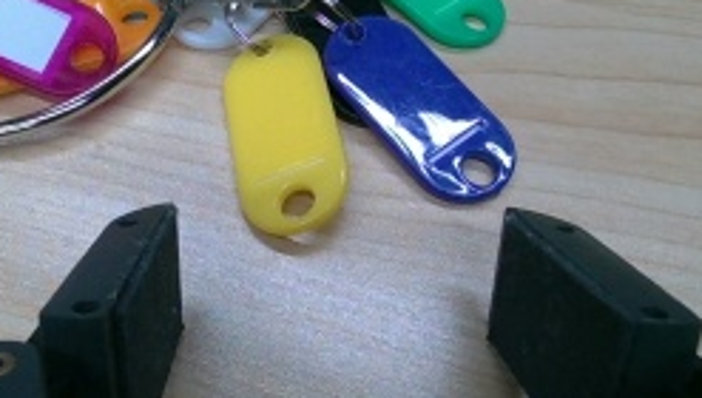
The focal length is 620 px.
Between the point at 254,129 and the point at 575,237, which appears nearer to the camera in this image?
the point at 575,237

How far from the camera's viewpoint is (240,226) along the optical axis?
0.118 meters

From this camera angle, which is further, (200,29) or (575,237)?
(200,29)

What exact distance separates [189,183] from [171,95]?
2.3 centimetres

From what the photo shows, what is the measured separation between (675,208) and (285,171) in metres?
0.078

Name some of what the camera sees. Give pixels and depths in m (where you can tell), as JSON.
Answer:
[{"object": "yellow tag", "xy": [285, 135], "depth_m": 0.120}, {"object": "large metal ring", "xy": [38, 106]}, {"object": "dark blue tag", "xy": [416, 106], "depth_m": 0.128}]

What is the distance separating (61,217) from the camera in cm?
11.5

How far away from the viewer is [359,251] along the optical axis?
0.118 m

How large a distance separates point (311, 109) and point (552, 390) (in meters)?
0.068

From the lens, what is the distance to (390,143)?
0.125 m

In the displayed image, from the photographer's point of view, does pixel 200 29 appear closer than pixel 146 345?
No

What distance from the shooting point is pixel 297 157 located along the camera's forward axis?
0.384ft

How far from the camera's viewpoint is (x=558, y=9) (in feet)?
0.516

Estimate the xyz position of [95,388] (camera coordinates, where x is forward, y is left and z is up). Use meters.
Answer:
(0.063, 0.028, -0.020)

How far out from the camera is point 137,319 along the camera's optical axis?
0.228 feet

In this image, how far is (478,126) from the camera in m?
0.128

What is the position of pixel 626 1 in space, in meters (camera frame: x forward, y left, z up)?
(0.161, -0.067, 0.048)
